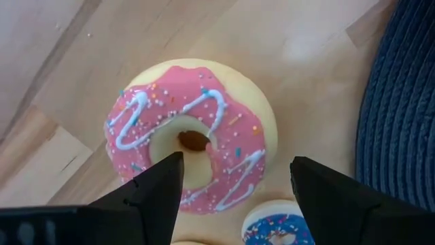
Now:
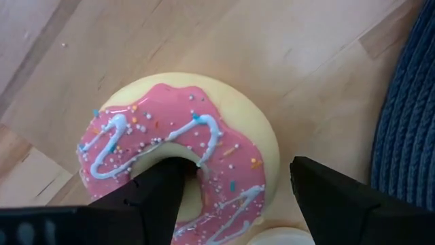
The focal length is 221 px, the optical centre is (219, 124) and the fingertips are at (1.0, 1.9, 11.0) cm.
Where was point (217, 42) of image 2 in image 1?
[221, 32]
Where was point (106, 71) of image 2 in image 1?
[125, 57]
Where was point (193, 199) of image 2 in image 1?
[204, 167]
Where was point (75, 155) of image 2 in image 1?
[102, 131]
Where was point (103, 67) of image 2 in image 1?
[123, 54]
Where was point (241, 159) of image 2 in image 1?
[244, 127]
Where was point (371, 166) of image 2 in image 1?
[356, 143]
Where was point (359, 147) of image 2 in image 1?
[346, 124]
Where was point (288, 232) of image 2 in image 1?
[284, 203]
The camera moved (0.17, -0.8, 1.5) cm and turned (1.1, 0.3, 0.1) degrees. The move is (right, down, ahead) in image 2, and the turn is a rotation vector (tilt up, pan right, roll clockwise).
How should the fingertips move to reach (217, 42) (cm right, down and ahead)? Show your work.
Same point in image 1: (221, 32)
Lens distortion: small
Corrected for the turn = (221, 32) rotated by (-1.1, -0.3, -0.1) degrees = (220, 37)
Shift in y = 37 - 42 = -5 px, too small to triangulate
Depth ≈ 9.0 cm
Right of the camera = (x - centre x) * depth / focal length = (217 - 219) * 9.0 / 221 = -0.1 cm
Down from the camera = (y - centre y) * depth / focal length = (42 - 124) * 9.0 / 221 = -3.3 cm
From the fingertips = (right, down, depth) - fingertips = (-0.1, -3.3, 9.0) - (1.0, 1.9, 11.0) = (-1.1, -5.2, -2.0) cm
Would closing now pinch that exact spot? no
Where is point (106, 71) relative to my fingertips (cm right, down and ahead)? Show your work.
Same point in image 1: (125, 57)
Lens distortion: small
Corrected for the turn = (125, 57) rotated by (-1.1, -0.3, -0.1) degrees = (124, 62)
Shift in x = 124 - 106 = 18 px
Pixels from centre = 124 - 219 = -95 px
Depth = (focal length * move right - pixels from centre * move ahead) / shift = (221 * 0.17 - (-95) * 1.5) / 18 = (37.57 - (-142.5)) / 18 = 180.07 / 18 = 10.0 cm
Right of the camera = (x - centre x) * depth / focal length = (106 - 219) * 10.0 / 221 = -5.1 cm
Down from the camera = (y - centre y) * depth / focal length = (71 - 124) * 10.0 / 221 = -2.4 cm
From the fingertips = (right, down, depth) - fingertips = (-5.1, -2.4, 10.0) - (1.0, 1.9, 11.0) = (-6.1, -4.3, -1.0) cm
Would closing now pinch that exact spot? no
